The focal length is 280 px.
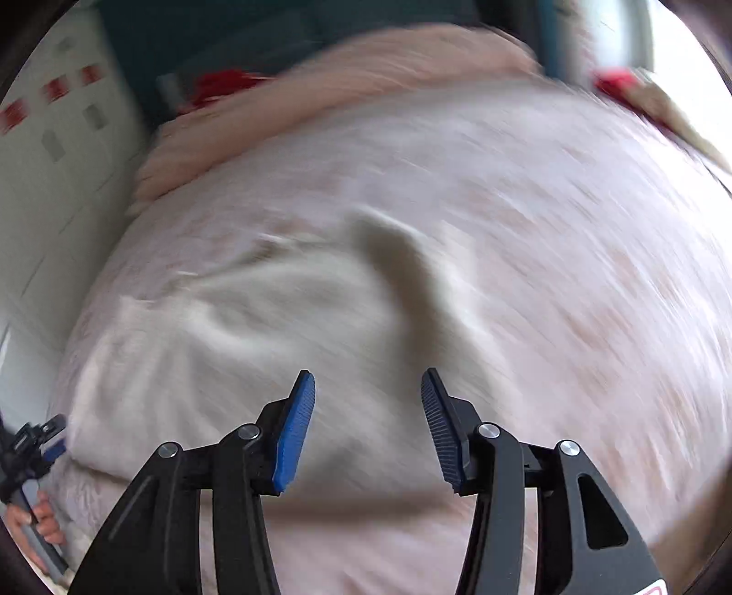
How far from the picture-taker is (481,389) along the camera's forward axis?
176 millimetres

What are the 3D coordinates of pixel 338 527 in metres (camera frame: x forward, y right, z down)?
(0.141, -0.018, 0.141)

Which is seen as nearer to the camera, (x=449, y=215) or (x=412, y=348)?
(x=412, y=348)

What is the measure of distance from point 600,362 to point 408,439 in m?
0.15

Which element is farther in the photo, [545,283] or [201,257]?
[201,257]

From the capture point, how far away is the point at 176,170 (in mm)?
754

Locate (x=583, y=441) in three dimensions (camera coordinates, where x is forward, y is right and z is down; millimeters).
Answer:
(129, 142, 88)

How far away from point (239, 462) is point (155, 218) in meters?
0.93

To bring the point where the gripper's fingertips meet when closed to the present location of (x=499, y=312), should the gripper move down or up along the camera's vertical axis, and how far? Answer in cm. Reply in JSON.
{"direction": "up", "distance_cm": 3.3}

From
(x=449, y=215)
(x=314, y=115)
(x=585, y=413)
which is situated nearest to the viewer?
(x=585, y=413)

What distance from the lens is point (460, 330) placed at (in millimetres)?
203

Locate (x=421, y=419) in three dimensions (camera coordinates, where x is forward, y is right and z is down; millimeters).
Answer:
(174, 35, 74)

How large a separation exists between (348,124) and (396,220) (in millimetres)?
520

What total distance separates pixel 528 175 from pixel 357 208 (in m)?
0.25

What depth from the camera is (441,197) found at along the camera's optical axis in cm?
32.8

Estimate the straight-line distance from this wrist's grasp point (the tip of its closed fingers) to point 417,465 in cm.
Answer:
7.5

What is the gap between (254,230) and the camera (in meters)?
0.40

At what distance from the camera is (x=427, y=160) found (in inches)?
15.85

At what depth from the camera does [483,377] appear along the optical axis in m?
0.18

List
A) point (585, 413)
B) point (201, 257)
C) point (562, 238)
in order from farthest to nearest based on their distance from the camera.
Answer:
point (201, 257), point (562, 238), point (585, 413)

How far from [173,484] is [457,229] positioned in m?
0.30

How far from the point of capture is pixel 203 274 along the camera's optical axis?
1.198 ft

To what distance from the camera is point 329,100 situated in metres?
0.72

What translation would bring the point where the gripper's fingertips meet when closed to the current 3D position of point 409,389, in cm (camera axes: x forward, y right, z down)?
(5.8, 2.8, 2.0)

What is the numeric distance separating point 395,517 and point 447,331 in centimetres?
13.5

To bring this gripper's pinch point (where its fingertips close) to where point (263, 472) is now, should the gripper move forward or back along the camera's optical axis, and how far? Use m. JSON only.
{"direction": "back", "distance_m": 0.068}

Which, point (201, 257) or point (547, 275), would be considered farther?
point (201, 257)
